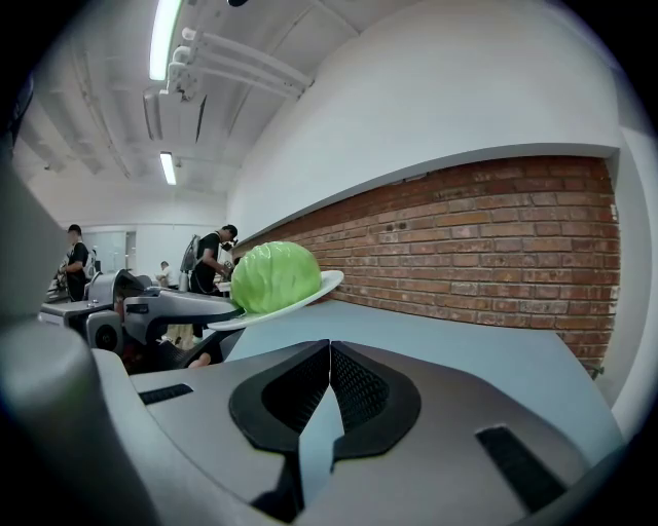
Quick one: the spot at 279,173 or the spot at 309,203, which is farther out from the camera?
spot at 279,173

distance camera the spot at 241,245
Use millimeters.
2778

For this image, determine the depth of the spot at 353,291. Use millimeters.
935

Estimate how far the spot at 329,217 lies from the spot at 441,149 in the physical scene. Use millimeters.
771

